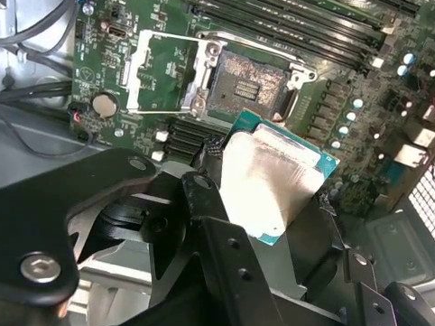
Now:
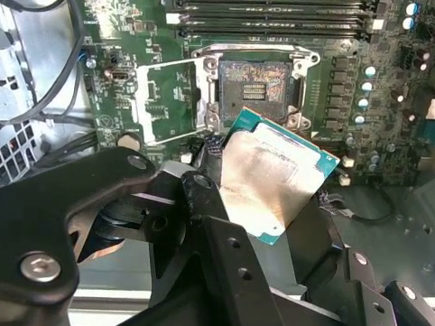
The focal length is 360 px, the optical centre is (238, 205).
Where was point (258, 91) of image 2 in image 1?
[251, 91]
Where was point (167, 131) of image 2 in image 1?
[148, 103]
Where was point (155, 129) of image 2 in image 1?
[139, 98]
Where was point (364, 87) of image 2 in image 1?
[348, 116]
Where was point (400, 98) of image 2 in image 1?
[376, 136]
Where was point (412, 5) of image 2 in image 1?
[410, 56]
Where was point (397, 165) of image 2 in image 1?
[355, 196]
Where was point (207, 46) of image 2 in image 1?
[214, 31]
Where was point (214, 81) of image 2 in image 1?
[211, 68]
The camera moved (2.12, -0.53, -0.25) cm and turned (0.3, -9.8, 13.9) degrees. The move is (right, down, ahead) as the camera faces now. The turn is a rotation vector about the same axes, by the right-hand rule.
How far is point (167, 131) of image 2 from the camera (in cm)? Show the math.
In image 1: (148, 103)
Lens distortion: small
Without the rotation = (148, 103) rotated by (-0.3, 9.8, -13.9) degrees = (190, 125)
Parallax in x = 190 - 167 = 23 px
Pixels from centre = 190 - 238 = -48 px
Depth = (focal length * move right - pixels from centre * move ahead) / parallax = (360 * 2.12 - (-48) * (-0.25)) / 23 = (763.2 - 12) / 23 = 751.2 / 23 = 32.7 cm
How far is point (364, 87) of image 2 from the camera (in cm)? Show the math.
In image 1: (348, 116)
Lens distortion: small
Without the rotation = (348, 116) rotated by (-0.3, 9.8, -13.9) degrees = (392, 79)
Parallax in x = 392 - 364 = 28 px
Pixels from centre = 392 - 238 = 154 px
Depth = (focal length * move right - pixels from centre * move ahead) / parallax = (360 * 2.12 - 154 * (-0.25)) / 28 = (763.2 - (-38.5)) / 28 = 801.7 / 28 = 28.6 cm
